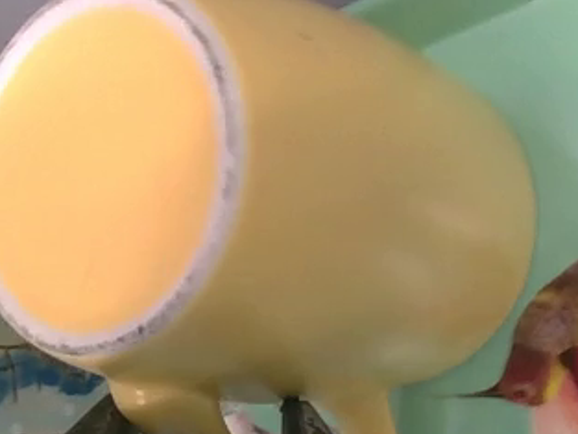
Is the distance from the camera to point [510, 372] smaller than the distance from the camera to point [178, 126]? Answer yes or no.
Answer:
no
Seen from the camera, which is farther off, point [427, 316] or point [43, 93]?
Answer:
point [427, 316]
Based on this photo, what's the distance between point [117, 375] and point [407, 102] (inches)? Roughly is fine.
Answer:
3
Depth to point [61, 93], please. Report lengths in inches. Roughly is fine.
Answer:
5
